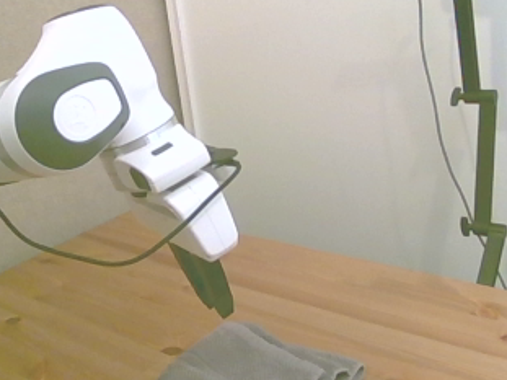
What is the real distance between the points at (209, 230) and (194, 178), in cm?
5.0
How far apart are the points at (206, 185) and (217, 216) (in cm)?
3.0
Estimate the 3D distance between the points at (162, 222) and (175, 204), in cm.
10.0
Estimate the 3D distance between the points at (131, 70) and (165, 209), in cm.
14.5
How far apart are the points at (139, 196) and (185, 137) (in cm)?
8.2
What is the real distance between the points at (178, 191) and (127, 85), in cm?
11.0
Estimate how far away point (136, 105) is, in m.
0.610
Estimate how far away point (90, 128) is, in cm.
55.2
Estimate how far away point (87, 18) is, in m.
0.587
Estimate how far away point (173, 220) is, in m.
0.637
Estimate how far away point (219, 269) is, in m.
0.682
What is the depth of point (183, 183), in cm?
59.5
